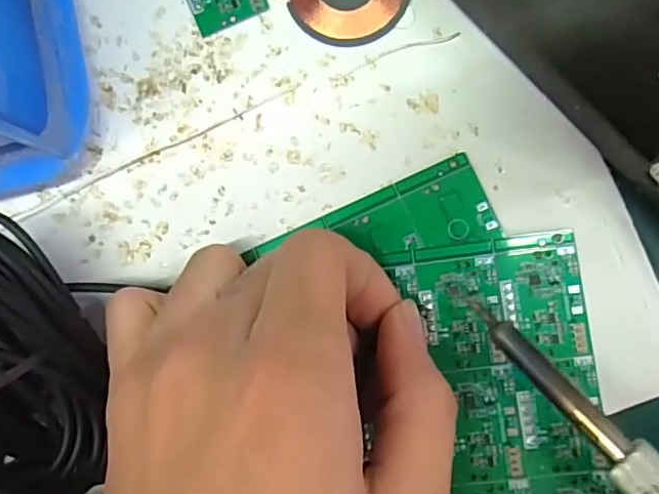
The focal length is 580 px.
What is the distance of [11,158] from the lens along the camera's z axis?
0.604 ft

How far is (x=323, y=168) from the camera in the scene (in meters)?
0.192

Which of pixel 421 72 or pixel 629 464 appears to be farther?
pixel 421 72

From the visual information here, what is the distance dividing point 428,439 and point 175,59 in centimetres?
14.4

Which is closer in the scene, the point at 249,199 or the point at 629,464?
the point at 629,464

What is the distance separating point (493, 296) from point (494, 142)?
0.162 feet

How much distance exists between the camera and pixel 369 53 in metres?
0.192

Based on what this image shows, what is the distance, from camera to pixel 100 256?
197 millimetres

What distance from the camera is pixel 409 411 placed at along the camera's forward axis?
0.492 feet

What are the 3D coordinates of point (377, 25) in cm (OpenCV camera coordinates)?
(1.6, -7.4, 19.1)

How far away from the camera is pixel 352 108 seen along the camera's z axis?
7.55 inches

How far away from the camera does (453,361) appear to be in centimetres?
18.3

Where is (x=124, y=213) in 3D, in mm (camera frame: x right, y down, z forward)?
(-69, -11, 196)

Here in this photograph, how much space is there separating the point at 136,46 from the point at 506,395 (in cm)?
16.7

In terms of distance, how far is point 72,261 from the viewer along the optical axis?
19.6 centimetres

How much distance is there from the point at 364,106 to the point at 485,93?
0.130 ft

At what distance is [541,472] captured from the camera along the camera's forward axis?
180 millimetres

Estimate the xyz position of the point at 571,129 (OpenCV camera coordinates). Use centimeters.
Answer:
(7.8, -3.8, 18.6)

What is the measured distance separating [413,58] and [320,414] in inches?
4.88

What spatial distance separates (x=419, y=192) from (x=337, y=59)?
0.171 ft

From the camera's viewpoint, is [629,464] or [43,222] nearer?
[629,464]
